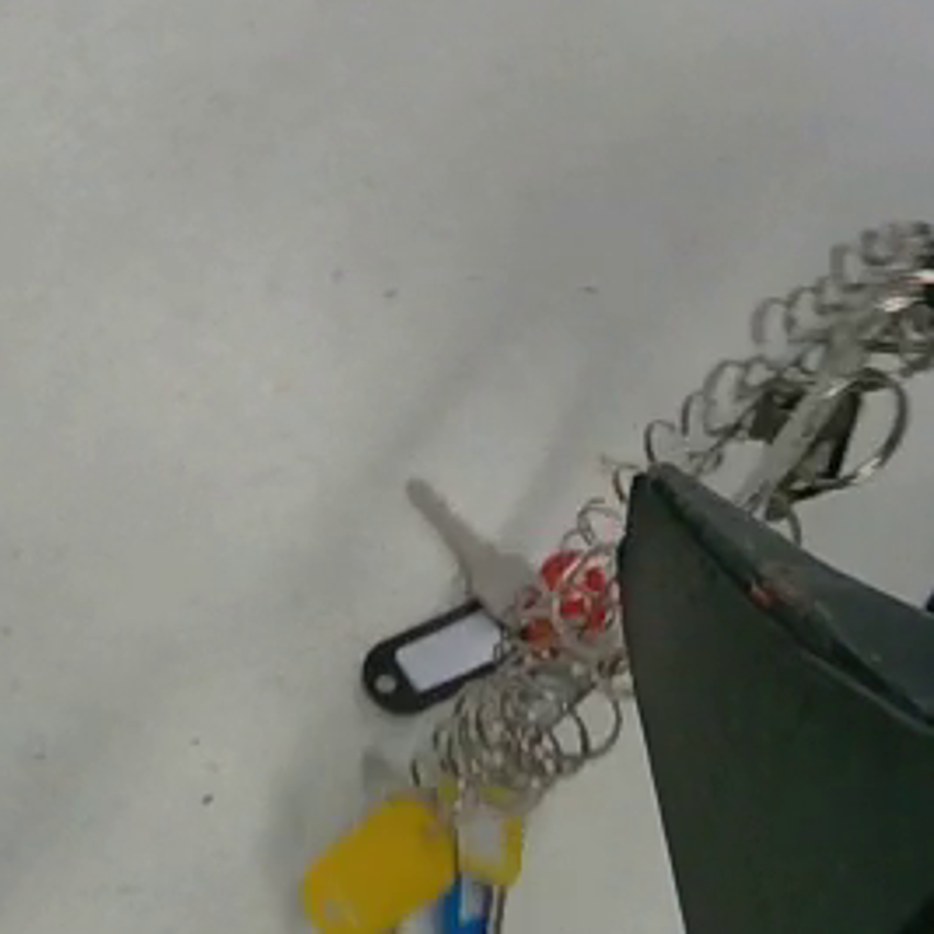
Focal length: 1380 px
The yellow key at 390,869 — real length? -> 0.040 metres.
Edge to edge, how wide is the yellow key at 390,869? -> 0.023 metres.
How far into the scene is the yellow key at 390,869, counting from the camera? -> 0.338 metres.
